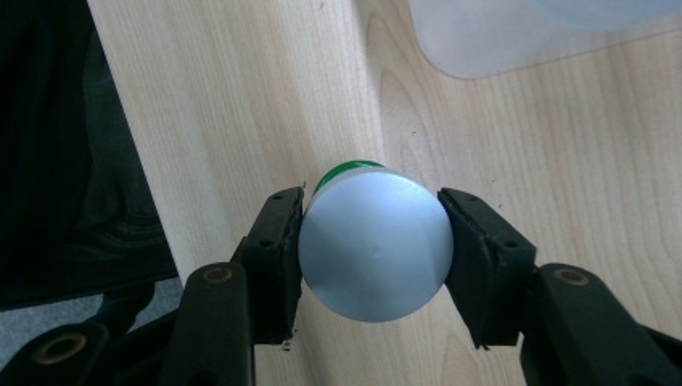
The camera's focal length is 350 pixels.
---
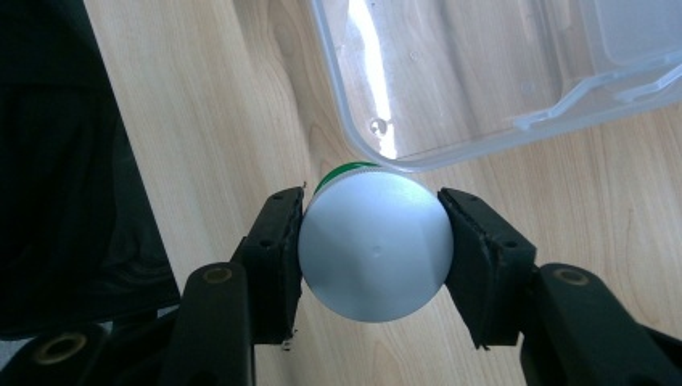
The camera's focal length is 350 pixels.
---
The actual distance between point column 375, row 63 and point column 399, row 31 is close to 0.030 m.
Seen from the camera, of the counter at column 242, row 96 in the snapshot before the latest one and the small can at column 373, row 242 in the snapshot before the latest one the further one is the counter.
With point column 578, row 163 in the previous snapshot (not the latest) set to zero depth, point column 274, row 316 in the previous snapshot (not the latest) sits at -0.107 m.
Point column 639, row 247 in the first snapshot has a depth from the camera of 0.191 m.
